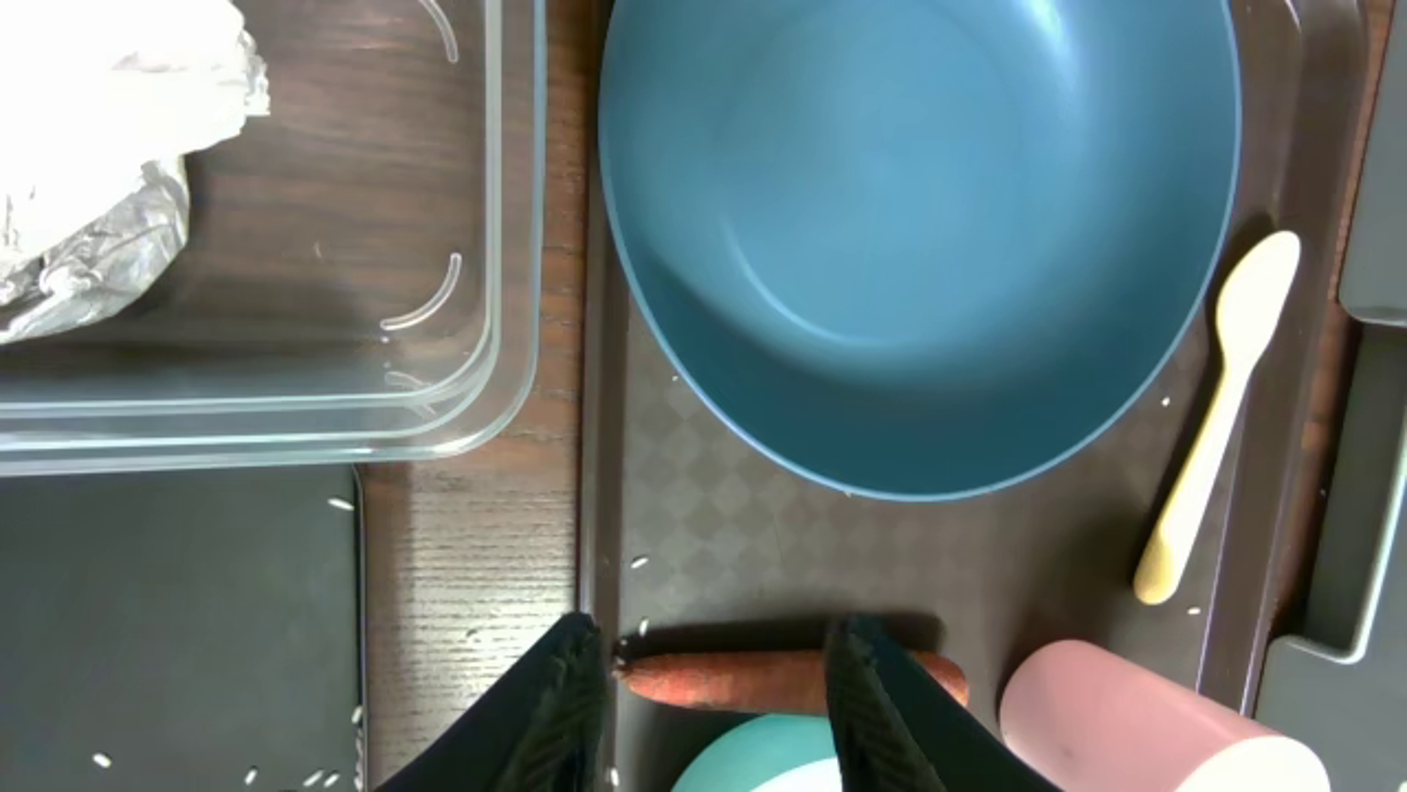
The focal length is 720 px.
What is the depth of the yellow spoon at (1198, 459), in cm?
29.4
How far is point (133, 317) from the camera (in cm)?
19.4
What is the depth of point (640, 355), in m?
0.23
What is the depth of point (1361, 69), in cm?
29.2
